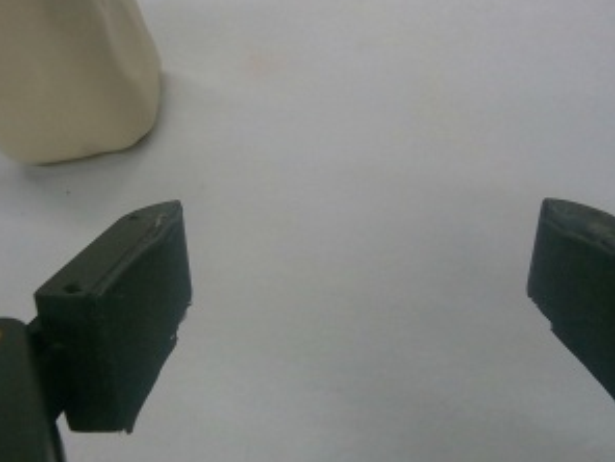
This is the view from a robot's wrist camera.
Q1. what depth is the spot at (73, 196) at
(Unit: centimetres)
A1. roughly 23.1 cm

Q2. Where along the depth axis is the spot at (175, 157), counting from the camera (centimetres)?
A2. roughly 23.7 cm

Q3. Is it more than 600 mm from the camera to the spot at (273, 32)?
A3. no

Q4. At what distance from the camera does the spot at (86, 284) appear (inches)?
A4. roughly 2.7 in

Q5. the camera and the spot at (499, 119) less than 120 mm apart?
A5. no

